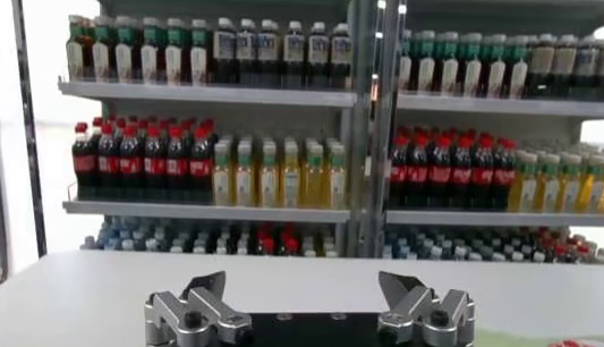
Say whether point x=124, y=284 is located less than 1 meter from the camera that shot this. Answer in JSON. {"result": true}
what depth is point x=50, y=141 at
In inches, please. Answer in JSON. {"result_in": 66.1}
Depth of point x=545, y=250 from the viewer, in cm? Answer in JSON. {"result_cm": 130.5}
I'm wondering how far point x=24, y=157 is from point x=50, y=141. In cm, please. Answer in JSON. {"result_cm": 18.0}
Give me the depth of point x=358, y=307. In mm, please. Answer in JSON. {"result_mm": 500}
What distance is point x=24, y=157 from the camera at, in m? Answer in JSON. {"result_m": 1.718}
